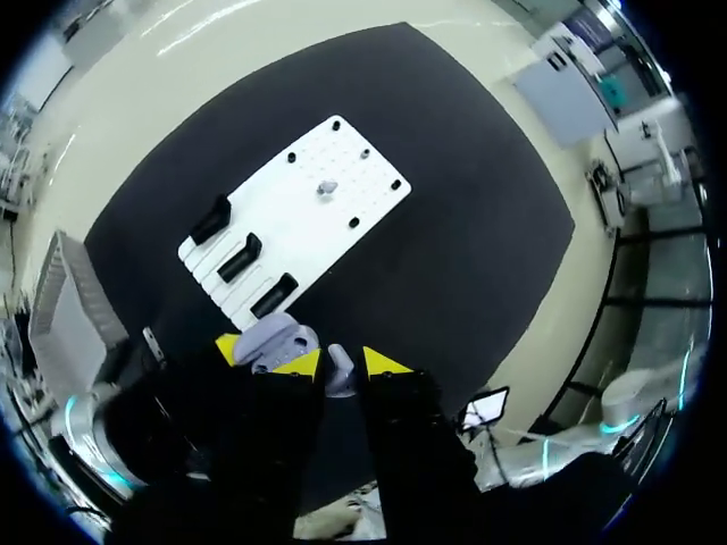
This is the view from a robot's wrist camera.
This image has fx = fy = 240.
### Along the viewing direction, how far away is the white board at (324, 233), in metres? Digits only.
0.295

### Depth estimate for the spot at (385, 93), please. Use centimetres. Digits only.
32.8

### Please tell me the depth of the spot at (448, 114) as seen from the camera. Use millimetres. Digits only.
345

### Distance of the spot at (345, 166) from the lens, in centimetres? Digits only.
30.3

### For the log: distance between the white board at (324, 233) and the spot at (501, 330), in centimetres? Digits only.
32.6

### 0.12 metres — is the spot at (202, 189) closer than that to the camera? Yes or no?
no

